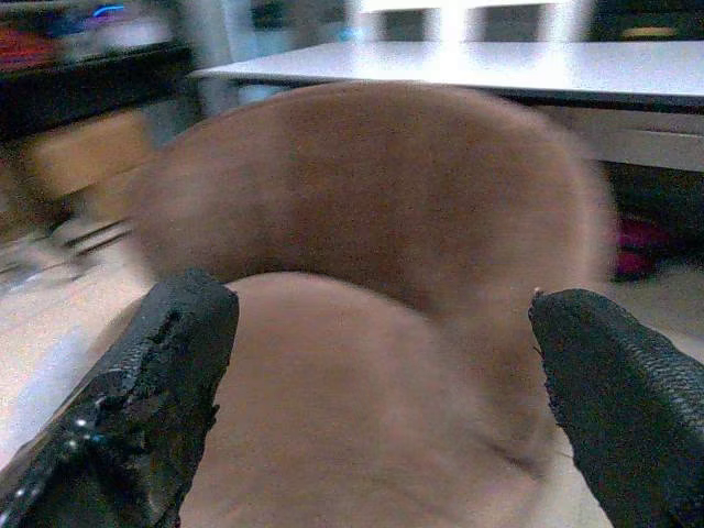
Q: camera to the point at x=224, y=152 distance pls
In centimetres, please.
A: 86.9 cm
Q: camera to the point at x=651, y=384 distance pls
In centimetres, please.
A: 6.6 cm
Q: camera to the point at x=231, y=116 distance pls
In centimetres, please.
A: 89.1 cm
